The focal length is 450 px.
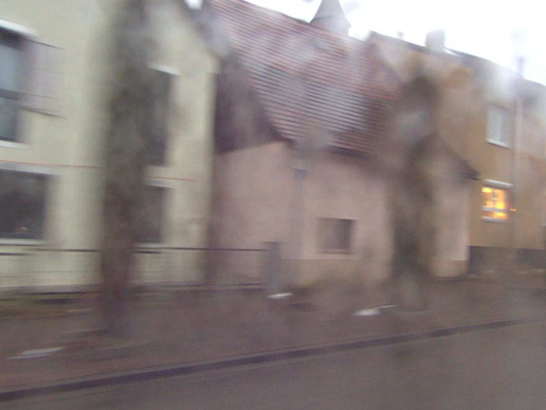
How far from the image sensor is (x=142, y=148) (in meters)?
5.29

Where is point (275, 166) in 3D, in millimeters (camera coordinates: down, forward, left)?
(-847, 10604, -68)

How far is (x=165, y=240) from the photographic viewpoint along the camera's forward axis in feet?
35.9

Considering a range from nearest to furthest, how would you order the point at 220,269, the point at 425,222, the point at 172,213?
the point at 425,222, the point at 220,269, the point at 172,213

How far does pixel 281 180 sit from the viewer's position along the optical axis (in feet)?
34.9

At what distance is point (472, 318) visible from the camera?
7.67 m

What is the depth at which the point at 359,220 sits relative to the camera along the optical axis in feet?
39.8

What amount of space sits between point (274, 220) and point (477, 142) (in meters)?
8.32

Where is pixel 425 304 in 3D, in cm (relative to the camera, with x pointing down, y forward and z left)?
(164, 782, -263)

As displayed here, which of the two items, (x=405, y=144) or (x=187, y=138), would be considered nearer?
(x=405, y=144)

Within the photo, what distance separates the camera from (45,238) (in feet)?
30.3

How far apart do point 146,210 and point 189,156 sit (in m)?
6.14

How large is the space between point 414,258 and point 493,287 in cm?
523

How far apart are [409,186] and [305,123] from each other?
9.87ft

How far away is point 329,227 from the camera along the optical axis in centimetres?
1142

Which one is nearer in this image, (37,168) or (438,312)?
(438,312)

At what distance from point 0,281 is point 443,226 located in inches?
470

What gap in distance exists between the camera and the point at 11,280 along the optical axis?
8.81 metres

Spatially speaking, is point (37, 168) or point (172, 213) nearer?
point (37, 168)

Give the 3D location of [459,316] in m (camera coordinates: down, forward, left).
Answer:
(1.87, 7.97, -3.26)

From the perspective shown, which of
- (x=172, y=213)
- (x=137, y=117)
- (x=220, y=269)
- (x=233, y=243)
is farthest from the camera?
(x=233, y=243)

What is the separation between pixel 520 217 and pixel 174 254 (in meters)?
12.8

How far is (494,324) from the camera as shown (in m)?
7.72
